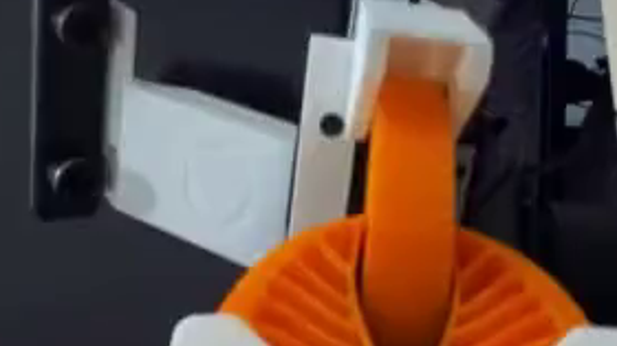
How far does the camera sit from the spot at (203,278)? I need it in metres. 2.34 metres.
Is the spot at (153,316) located more distant from the camera compared to the spot at (580,23)? Yes.
How far from the camera would you say the spot at (247,27) is? I need it in metres. 2.75 metres.
nearer the camera? the spot at (98,117) or the spot at (84,331) The spot at (98,117).
Let me know the depth of the spot at (404,305). I need it in metres. 0.14 metres.
